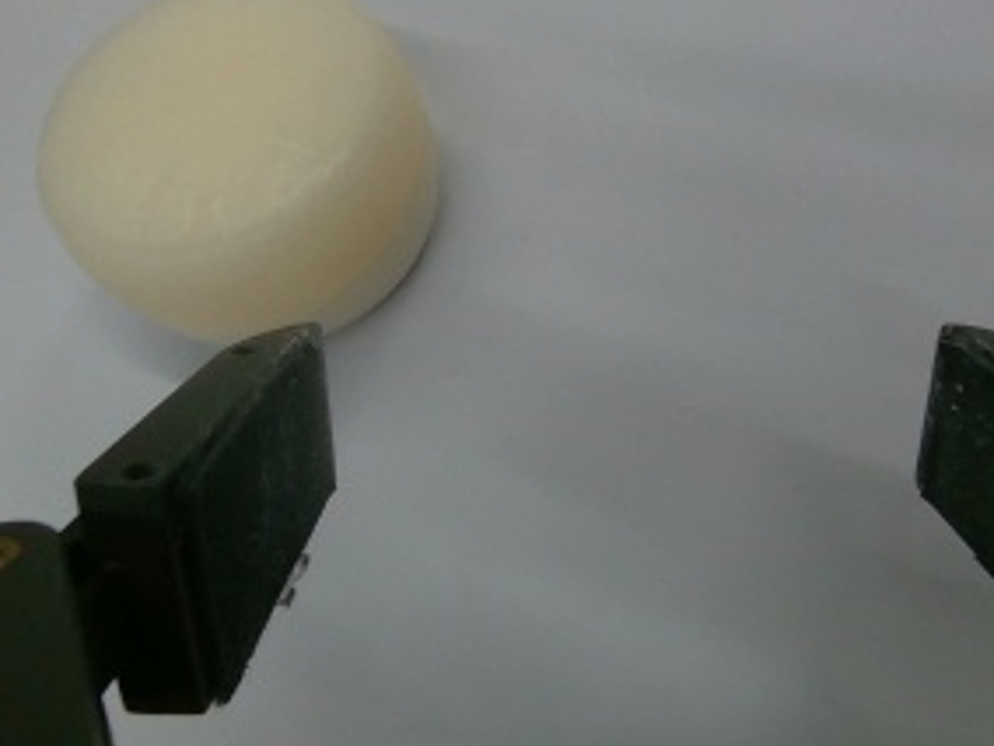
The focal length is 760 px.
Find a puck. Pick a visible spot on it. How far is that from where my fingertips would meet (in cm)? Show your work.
Where the fingertips would meet: at (625, 383), depth ~ 11.2 cm
Puck: at (243, 155), depth ~ 11.9 cm
Ahead = object depth - fingertip depth = 11.9 - 11.2 = 0.7 cm
Right of the fingertips ~ -5.9 cm
Down from the fingertips ~ -3.5 cm
Distance = sqrt(ahead**2 + right**2 + down**2) = sqrt(0.7**2 + (-5.9)**2 + (-3.5)**2) = 6.9 cm
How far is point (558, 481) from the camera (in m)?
0.128
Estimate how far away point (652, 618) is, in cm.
11.8
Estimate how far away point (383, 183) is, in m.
0.124
